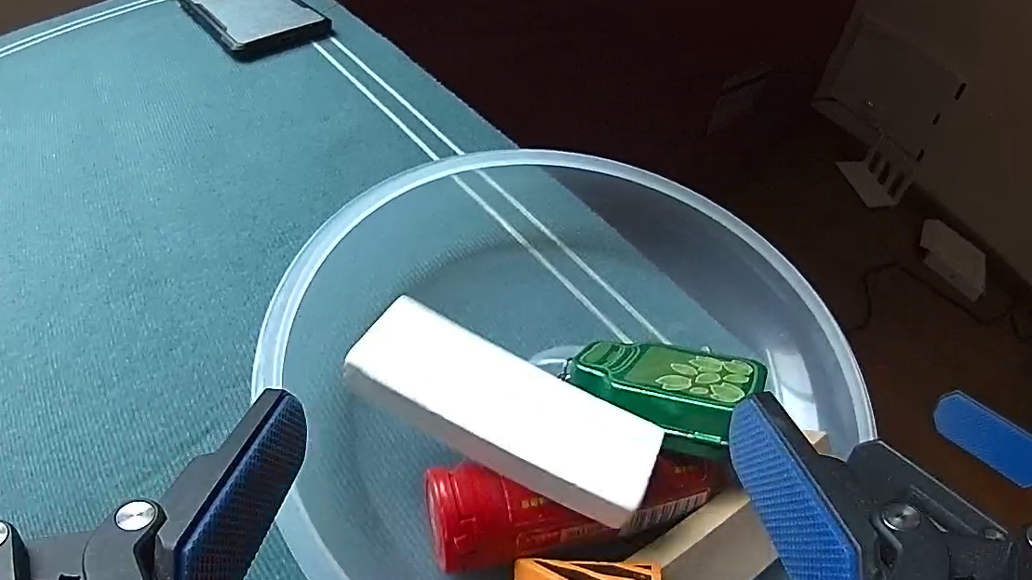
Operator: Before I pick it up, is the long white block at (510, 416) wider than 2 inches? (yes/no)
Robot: no
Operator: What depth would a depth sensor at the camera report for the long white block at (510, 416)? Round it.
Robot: roughly 6 inches
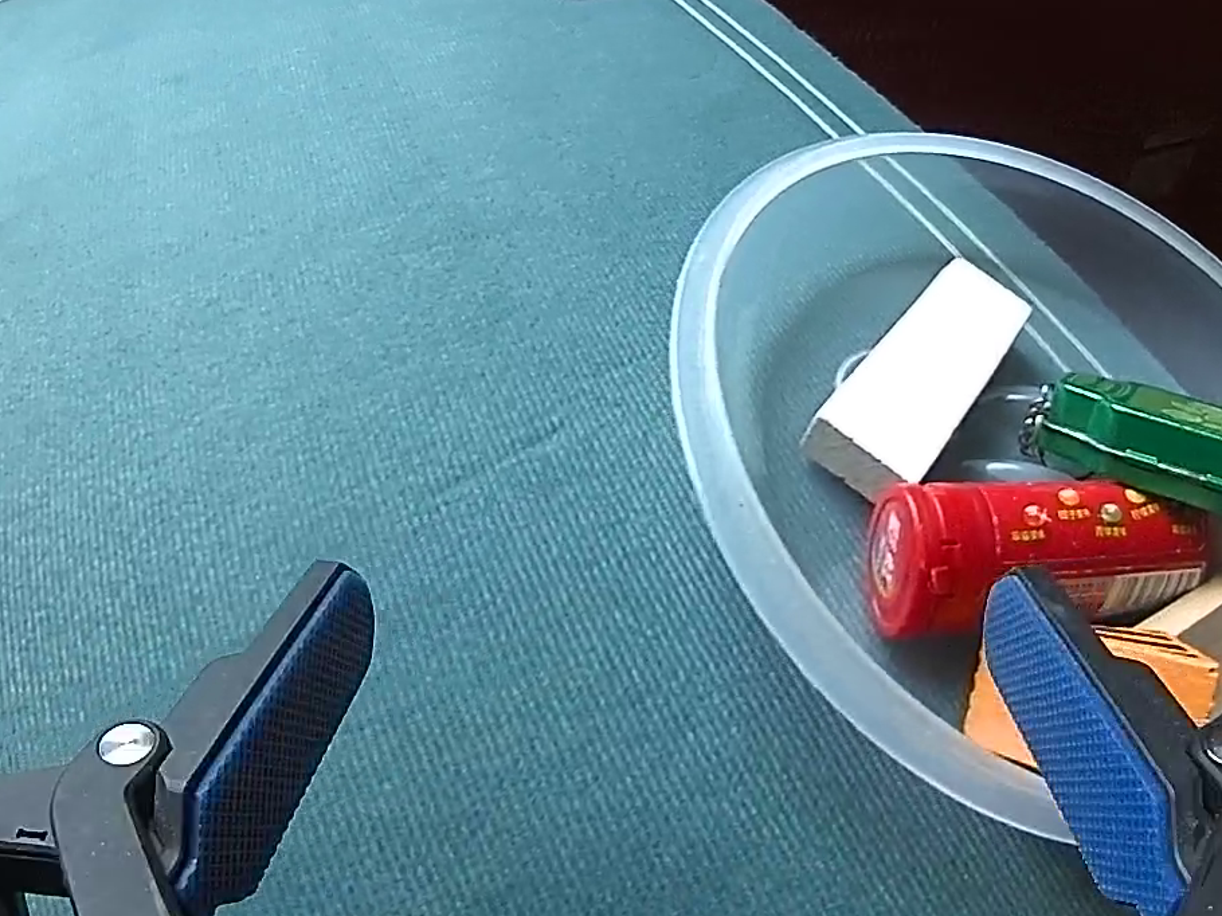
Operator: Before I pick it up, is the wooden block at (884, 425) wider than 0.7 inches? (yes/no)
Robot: yes
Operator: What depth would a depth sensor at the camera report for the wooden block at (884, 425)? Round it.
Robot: roughly 8 inches
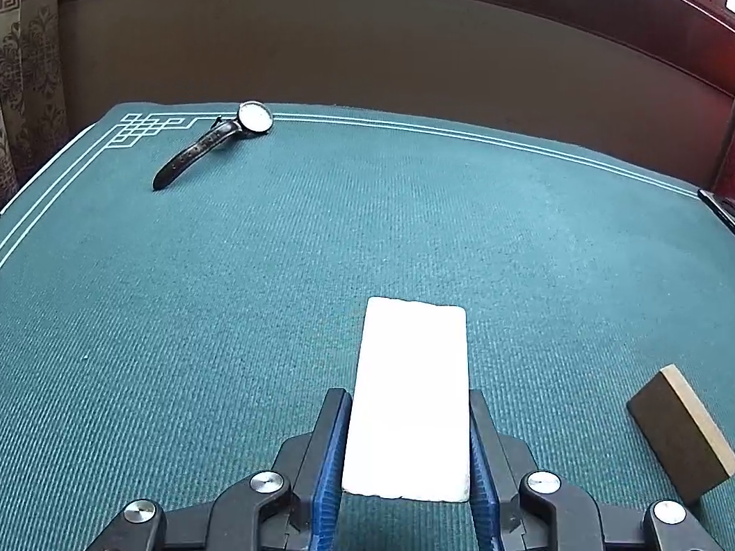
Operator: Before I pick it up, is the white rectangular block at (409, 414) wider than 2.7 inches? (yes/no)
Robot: no
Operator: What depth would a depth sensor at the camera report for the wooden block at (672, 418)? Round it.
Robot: roughly 6 inches
